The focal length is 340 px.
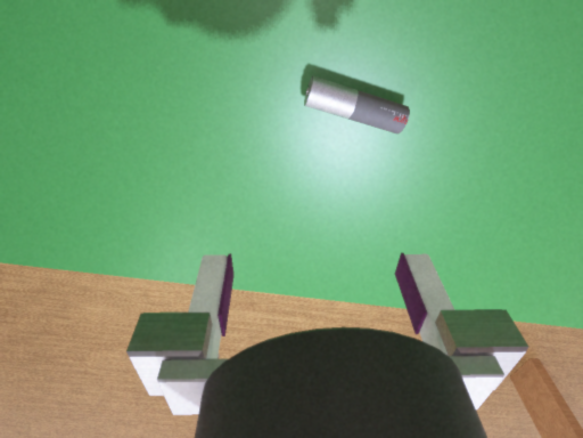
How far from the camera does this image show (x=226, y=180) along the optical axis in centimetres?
26.1

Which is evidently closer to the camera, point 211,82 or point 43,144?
point 211,82

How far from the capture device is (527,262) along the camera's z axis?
317mm

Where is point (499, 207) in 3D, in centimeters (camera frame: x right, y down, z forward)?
(16.9, -1.0, 27.8)

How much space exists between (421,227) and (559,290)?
0.580 feet

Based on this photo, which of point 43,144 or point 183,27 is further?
point 43,144

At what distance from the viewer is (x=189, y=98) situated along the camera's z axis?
0.731 ft

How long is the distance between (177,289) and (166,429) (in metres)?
1.46

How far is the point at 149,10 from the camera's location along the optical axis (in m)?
0.19

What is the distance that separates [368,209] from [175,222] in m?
0.16

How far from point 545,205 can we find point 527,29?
0.473 feet

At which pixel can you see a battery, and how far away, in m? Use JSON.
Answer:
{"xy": [355, 105], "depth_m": 0.208}

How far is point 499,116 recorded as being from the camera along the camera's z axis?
0.761 feet

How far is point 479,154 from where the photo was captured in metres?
0.25

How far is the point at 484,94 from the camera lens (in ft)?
0.73

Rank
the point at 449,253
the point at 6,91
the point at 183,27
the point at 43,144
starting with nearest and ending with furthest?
the point at 183,27, the point at 6,91, the point at 43,144, the point at 449,253

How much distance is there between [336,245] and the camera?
30.2 centimetres

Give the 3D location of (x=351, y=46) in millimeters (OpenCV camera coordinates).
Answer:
(36, -103, 205)
